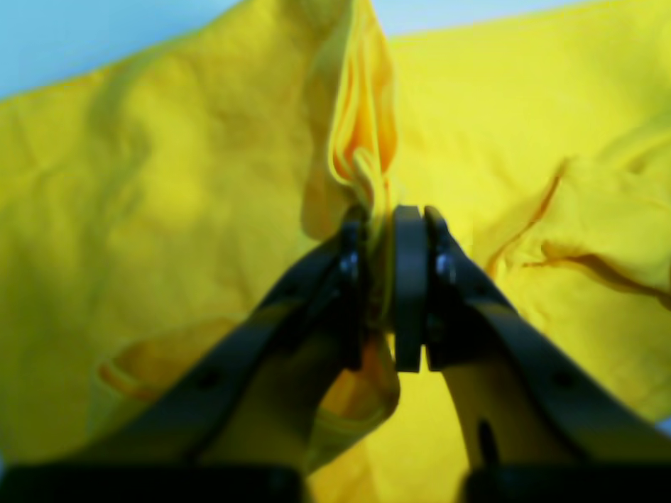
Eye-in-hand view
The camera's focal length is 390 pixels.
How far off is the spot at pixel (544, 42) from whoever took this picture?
Roughly 21.1 cm from the viewpoint.

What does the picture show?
A dark gripper pinches a fold of yellow fabric that is spread over a pale bluish surface.

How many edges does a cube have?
Twelve edges

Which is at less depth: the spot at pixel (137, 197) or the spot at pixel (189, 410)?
The spot at pixel (189, 410) is closer.

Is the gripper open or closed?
Closed, pinching something

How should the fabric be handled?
Pinch it firmly at a fold and lift it slowly so it doesn't slip or snag.

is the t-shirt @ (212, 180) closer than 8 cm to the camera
no

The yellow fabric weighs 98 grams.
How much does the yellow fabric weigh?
The yellow fabric weighs 98 grams.

